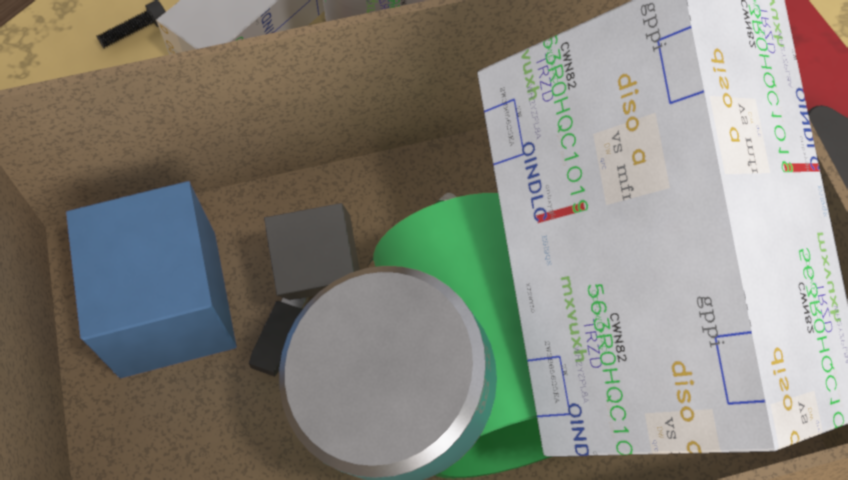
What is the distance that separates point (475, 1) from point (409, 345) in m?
0.189

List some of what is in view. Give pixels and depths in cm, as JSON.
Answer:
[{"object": "plug", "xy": [275, 336], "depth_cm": 52.0}, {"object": "block", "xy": [149, 280], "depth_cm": 48.0}]

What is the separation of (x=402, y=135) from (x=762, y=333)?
293 mm

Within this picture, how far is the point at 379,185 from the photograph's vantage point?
0.572m

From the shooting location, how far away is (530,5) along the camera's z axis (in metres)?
0.501

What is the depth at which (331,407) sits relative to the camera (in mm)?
388

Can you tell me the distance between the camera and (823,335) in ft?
1.146

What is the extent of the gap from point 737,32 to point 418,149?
0.855 feet

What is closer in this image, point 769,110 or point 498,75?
point 769,110

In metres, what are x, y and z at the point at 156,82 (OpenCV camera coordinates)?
(-0.129, -0.076, 0.477)

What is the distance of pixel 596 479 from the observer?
49.3 cm

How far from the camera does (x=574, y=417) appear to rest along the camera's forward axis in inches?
14.98

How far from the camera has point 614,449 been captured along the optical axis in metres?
0.367

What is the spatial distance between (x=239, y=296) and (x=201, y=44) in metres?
0.150

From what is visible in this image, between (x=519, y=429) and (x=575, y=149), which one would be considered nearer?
(x=575, y=149)

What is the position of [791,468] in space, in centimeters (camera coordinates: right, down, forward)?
(14.0, 8.7, 37.8)

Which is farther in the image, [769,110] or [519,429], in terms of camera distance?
[519,429]

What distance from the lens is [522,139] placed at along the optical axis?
0.393m
